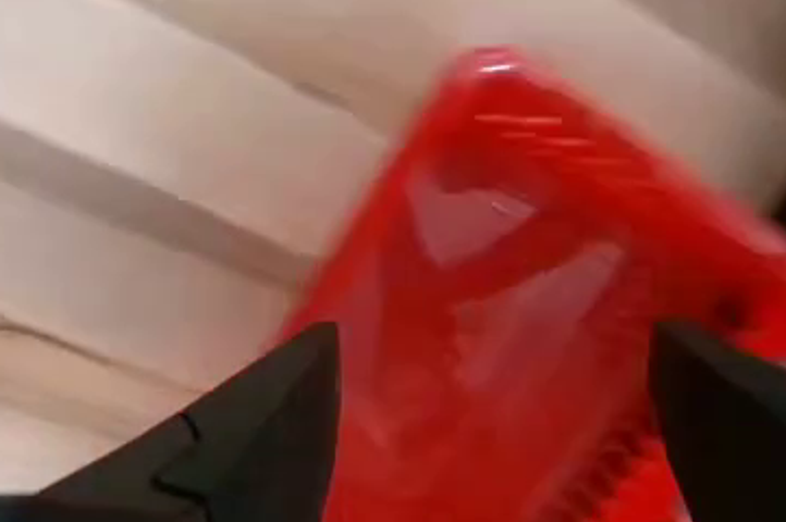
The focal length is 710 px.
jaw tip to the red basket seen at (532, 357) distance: 8 cm
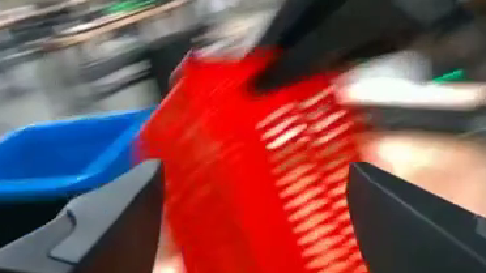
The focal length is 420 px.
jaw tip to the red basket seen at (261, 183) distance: 6 cm
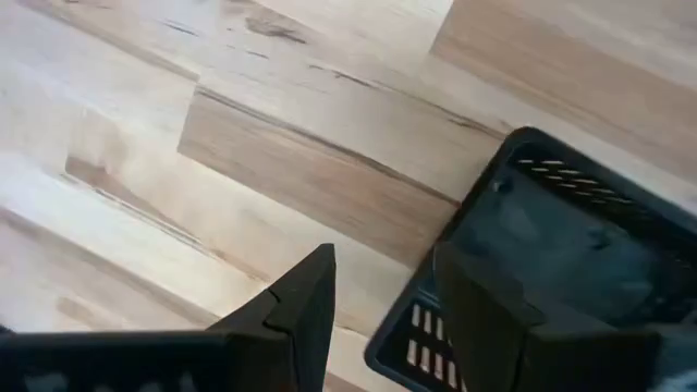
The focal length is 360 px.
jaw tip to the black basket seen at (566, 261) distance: 12 cm
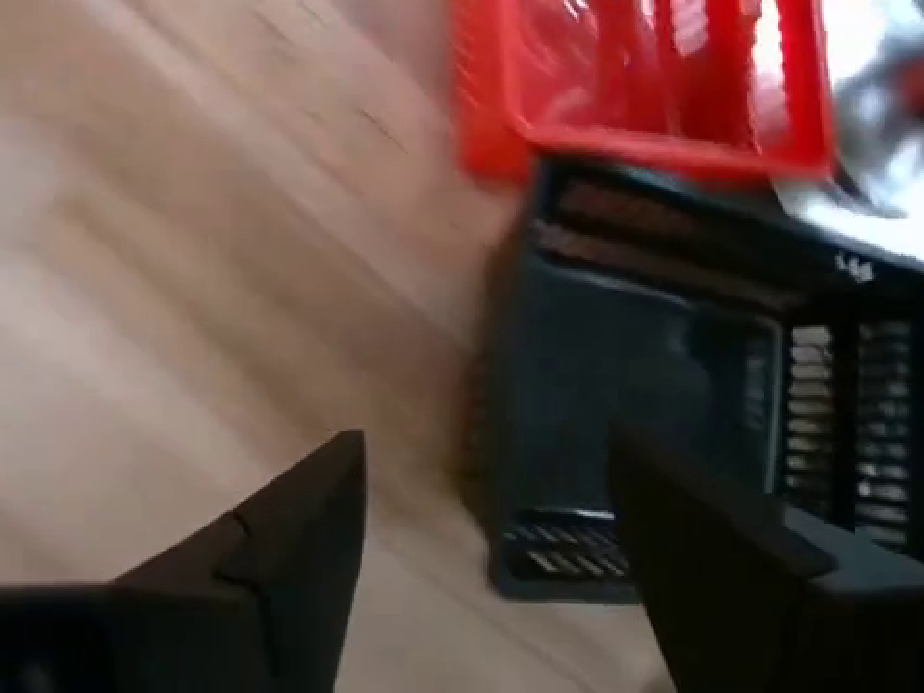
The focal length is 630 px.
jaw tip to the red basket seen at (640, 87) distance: 18 cm
